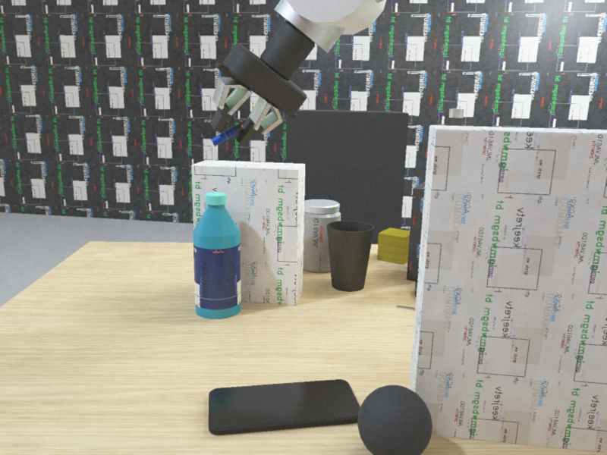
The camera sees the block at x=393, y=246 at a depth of 40.7 inches.
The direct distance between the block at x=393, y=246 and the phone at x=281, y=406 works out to 21.9 inches.
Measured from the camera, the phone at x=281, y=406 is 21.1 inches away.
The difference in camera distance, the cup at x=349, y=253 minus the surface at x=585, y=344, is 15.4 inches.
